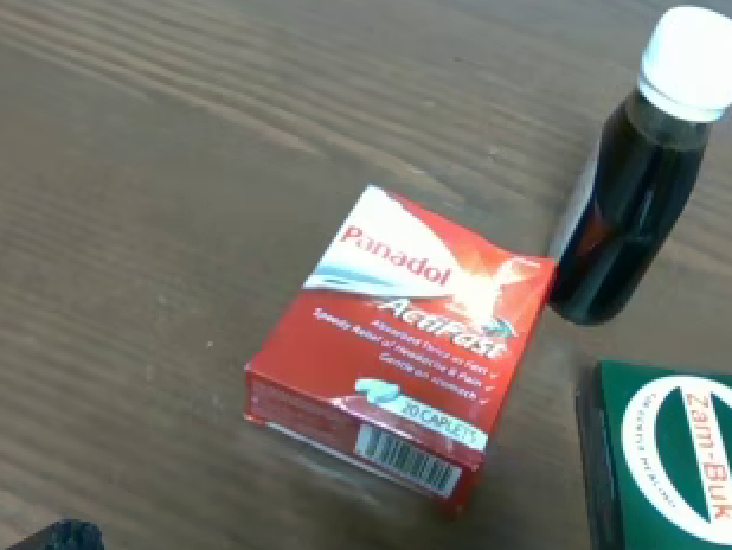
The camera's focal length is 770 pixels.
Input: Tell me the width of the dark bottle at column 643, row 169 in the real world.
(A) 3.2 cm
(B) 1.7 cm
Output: (A)
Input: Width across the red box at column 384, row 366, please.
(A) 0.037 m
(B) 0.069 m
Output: (B)
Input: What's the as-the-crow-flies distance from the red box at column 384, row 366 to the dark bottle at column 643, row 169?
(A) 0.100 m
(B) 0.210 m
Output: (A)
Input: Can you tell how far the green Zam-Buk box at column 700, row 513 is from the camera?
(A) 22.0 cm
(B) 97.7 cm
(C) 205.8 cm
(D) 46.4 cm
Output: (A)
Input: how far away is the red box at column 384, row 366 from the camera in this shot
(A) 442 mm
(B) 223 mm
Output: (B)
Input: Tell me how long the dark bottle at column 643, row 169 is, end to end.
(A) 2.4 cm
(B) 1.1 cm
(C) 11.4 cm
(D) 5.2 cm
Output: (C)
